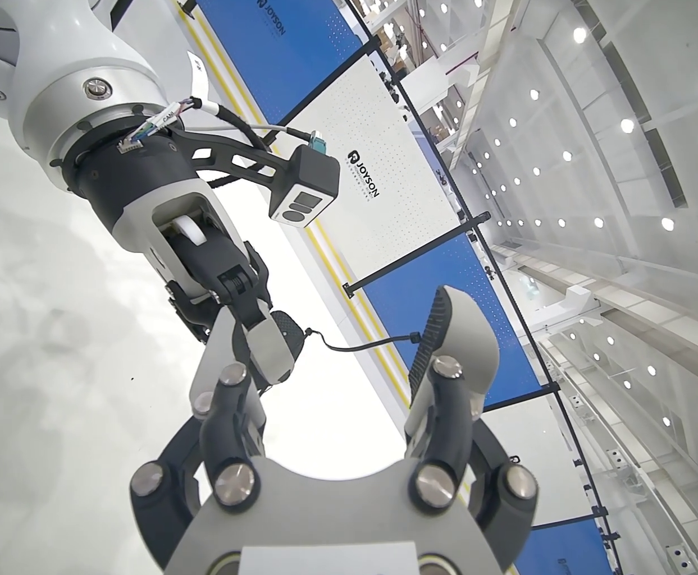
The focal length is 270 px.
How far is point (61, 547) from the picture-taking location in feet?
0.541

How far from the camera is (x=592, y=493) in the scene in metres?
2.283

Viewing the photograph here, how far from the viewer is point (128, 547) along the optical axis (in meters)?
0.199

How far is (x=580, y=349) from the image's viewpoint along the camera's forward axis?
513.7cm

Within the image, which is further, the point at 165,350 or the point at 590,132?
the point at 590,132

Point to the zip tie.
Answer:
(363,346)

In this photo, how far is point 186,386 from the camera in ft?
0.990

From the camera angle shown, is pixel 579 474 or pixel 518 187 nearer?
pixel 579 474

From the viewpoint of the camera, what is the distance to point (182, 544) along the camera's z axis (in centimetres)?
4.7

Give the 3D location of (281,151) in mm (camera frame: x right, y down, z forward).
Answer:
(-442, -863, 1727)

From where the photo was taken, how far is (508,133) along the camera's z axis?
17.162 ft

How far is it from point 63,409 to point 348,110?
175.3 cm

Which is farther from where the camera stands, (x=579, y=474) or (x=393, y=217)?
(x=579, y=474)

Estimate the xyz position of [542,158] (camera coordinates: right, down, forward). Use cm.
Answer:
(344.8, -230.1, 478.4)

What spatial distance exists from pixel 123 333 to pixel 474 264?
1727 mm

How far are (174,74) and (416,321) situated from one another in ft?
6.295

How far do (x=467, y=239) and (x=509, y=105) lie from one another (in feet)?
16.149

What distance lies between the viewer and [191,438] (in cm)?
7.6
